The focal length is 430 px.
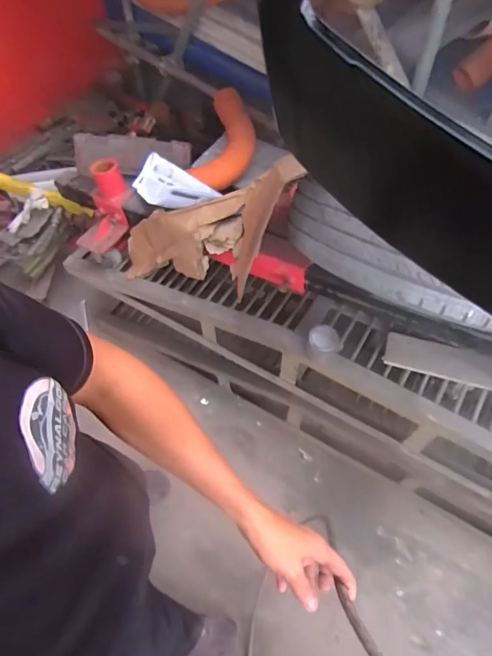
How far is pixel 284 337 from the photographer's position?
1.14 metres

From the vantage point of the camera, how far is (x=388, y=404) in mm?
1092

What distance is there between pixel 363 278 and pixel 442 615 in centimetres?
103.8

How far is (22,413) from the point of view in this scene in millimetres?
296

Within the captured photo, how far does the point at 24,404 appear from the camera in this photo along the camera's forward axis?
30.0 cm

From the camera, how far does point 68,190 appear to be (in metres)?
1.46

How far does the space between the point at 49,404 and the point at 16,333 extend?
0.06 metres

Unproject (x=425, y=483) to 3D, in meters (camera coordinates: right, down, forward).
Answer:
(0.536, 0.464, 1.287)

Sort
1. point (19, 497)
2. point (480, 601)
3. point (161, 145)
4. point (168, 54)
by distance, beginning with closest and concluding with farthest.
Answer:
point (19, 497), point (480, 601), point (161, 145), point (168, 54)

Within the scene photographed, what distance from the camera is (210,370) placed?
1.51m

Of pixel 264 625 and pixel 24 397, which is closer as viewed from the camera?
pixel 24 397

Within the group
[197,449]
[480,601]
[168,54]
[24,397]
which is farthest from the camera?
[168,54]

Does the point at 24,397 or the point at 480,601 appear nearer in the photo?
the point at 24,397

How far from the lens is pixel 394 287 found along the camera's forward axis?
2.776ft

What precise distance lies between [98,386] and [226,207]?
0.86 metres

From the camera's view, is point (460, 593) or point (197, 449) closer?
point (197, 449)

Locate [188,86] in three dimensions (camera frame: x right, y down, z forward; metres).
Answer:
(-0.268, -1.122, 2.012)

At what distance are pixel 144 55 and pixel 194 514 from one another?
6.651 ft

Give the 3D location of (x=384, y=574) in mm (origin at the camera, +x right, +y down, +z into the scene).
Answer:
(412, 730, 1282)

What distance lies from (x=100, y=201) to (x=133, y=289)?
30.8 cm

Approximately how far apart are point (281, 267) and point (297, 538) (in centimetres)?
78.8

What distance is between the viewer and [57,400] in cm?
34.0

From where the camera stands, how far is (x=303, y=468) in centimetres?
145.6
